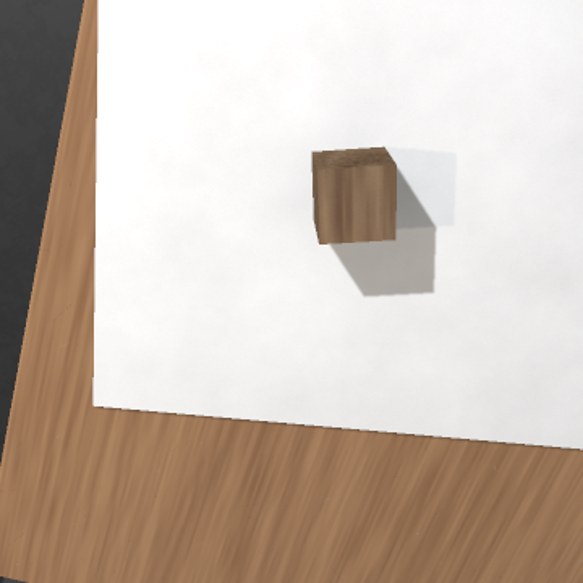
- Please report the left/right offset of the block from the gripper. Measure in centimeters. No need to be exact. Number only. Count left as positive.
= -5
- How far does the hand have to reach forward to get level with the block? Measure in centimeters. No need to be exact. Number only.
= 28
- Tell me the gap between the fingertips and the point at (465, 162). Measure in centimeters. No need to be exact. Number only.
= 34
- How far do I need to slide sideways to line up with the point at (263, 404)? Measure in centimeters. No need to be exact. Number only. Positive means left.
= -1
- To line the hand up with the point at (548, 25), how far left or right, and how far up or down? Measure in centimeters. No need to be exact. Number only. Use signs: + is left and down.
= -14, -4
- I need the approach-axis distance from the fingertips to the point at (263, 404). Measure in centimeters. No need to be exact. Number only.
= 32
